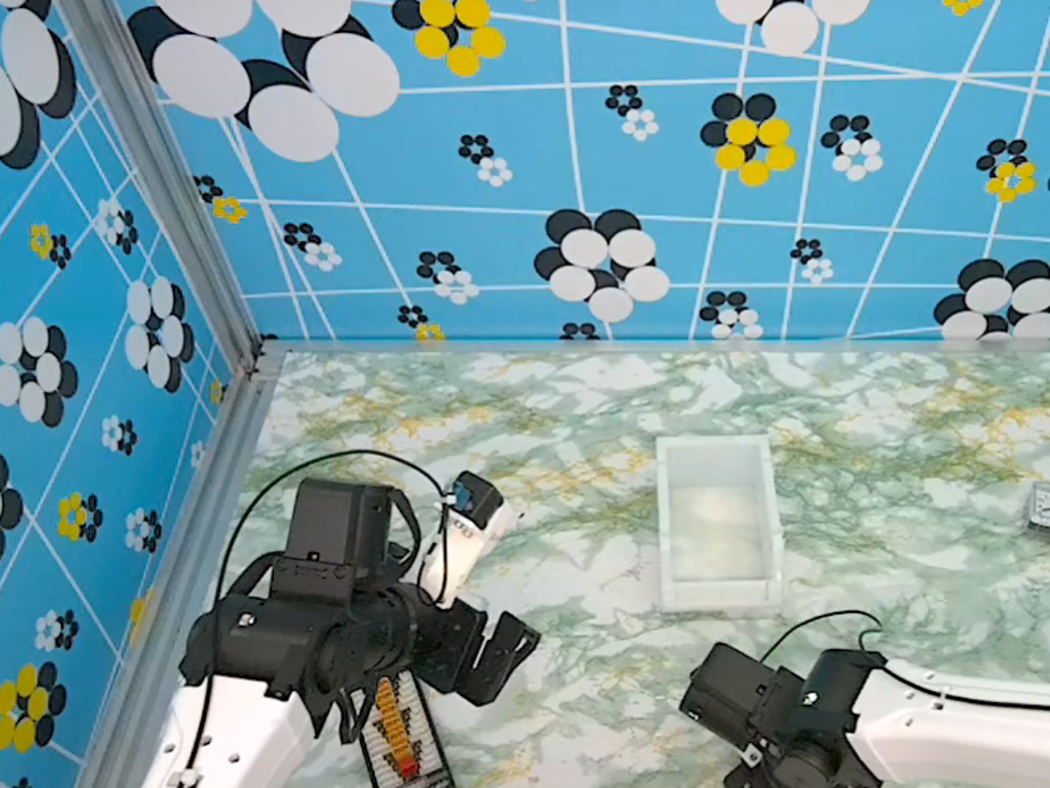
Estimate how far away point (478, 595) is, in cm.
100.3
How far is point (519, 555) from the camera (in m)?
1.042
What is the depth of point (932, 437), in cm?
113.7
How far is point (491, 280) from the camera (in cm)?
120.6
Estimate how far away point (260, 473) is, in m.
1.107
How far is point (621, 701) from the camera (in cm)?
93.2
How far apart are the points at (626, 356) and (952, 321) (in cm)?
41.7
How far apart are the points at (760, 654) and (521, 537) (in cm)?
28.6
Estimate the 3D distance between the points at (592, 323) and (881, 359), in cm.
36.7
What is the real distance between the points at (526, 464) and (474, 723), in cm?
30.6
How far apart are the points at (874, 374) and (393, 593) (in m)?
0.726
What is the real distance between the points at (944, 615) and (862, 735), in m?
0.436
